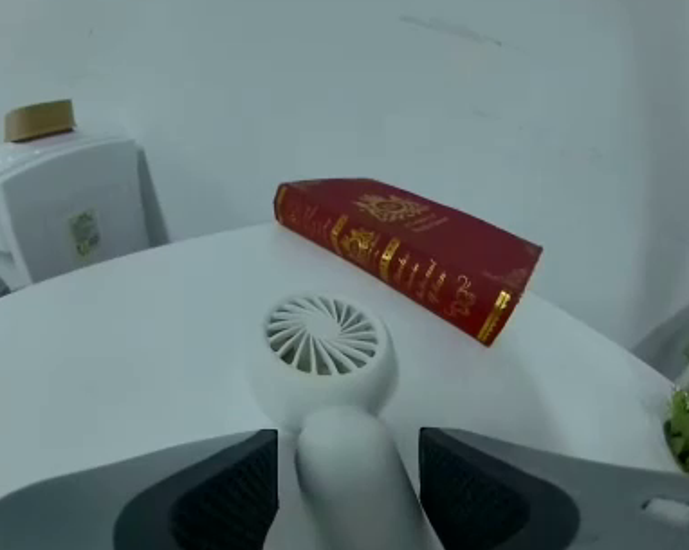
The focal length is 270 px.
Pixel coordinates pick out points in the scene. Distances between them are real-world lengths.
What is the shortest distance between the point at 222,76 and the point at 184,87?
7.7 centimetres

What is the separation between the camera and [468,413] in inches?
6.18

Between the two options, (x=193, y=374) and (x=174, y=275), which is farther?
(x=174, y=275)

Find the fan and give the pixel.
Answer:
[327,341]

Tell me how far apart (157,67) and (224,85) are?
146 mm

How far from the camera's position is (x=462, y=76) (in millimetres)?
362

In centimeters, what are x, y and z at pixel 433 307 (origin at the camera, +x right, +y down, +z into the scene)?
(7.5, 2.7, 22.1)

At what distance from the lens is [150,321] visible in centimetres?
18.8

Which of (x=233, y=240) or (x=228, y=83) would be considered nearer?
(x=233, y=240)

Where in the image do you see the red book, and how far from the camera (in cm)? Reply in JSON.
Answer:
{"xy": [413, 258], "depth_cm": 22.5}

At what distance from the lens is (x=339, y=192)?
341mm

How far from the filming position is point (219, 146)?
0.454 metres

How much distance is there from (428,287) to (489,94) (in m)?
0.380

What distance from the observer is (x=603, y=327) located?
1.931 ft

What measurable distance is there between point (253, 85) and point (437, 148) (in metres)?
0.324

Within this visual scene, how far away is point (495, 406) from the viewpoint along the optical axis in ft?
0.529

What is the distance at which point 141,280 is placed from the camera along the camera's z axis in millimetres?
228

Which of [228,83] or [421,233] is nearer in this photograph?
[421,233]

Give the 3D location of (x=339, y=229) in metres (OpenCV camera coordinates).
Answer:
(-0.005, -0.045, 0.269)
